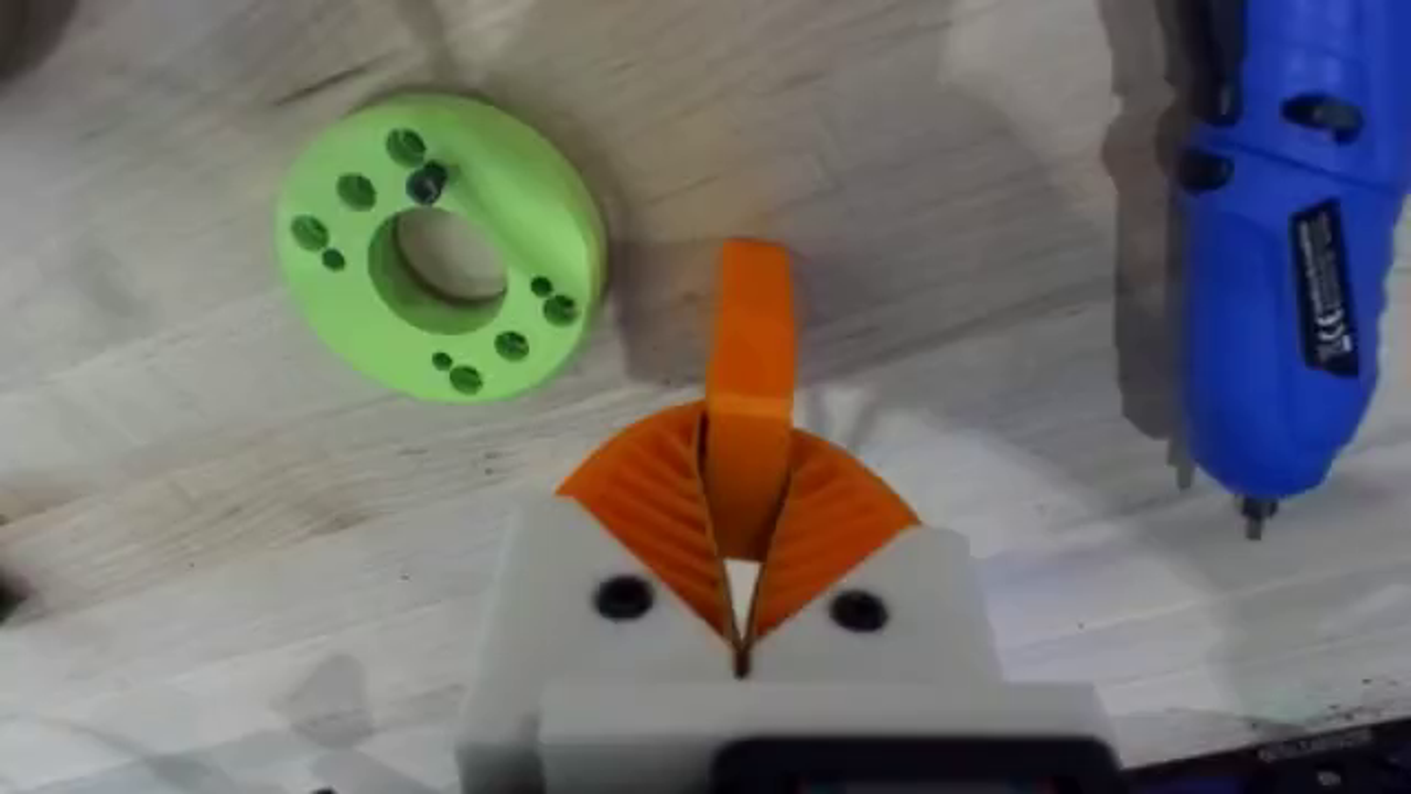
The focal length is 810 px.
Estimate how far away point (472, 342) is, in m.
0.233
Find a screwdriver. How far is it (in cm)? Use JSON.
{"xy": [1295, 157], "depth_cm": 18.1}
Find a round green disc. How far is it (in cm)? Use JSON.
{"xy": [437, 153], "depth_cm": 20.4}
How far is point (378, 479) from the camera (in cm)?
28.8
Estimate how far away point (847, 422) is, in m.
0.269
